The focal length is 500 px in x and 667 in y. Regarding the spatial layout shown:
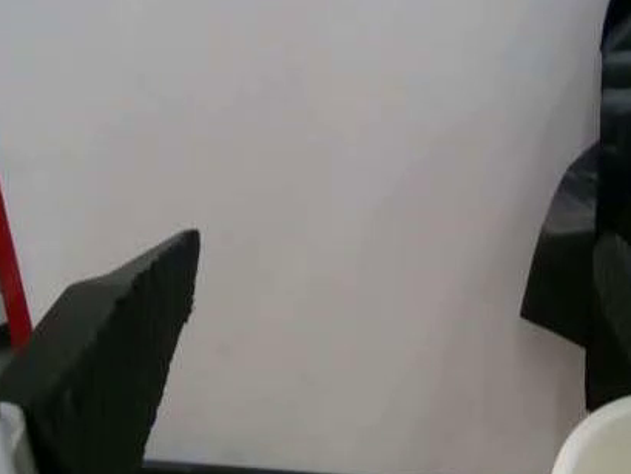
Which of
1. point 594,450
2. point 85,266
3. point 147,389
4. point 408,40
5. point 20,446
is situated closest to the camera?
point 20,446

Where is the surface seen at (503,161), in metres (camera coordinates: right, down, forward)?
(0.164, -0.049, 0.424)

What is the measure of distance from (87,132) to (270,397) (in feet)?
0.881

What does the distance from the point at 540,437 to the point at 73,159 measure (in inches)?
19.94

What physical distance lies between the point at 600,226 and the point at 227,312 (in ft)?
1.157

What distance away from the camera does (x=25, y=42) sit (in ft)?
1.609

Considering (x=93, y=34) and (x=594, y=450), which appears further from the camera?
(x=93, y=34)

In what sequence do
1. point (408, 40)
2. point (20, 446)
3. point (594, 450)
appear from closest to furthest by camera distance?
1. point (20, 446)
2. point (594, 450)
3. point (408, 40)

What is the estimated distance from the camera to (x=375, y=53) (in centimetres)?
42.5

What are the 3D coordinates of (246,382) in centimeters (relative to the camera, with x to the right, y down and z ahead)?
(-7.1, 11.5, 53.6)

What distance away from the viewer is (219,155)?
47.8 cm

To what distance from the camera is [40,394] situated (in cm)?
7.8

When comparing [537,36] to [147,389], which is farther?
[537,36]

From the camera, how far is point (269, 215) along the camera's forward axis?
0.483 meters

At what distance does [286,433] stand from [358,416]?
0.082m

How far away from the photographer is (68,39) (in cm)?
48.1

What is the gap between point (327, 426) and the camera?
0.527 metres

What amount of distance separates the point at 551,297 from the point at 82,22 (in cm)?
46.2

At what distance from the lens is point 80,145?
50.8 cm

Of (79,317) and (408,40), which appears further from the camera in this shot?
(408,40)

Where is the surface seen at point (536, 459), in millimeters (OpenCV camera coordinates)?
(223, 168, 485)

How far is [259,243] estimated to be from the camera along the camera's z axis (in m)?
0.492

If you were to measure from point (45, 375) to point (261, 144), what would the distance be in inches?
15.50
